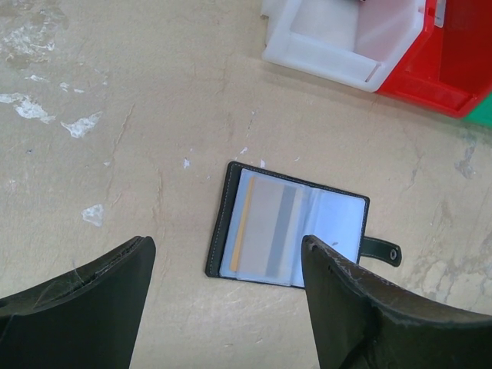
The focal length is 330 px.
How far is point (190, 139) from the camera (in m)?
0.287
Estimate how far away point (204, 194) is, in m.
0.291
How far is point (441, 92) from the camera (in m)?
0.330
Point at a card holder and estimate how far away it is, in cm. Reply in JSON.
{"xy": [277, 207], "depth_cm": 30.4}
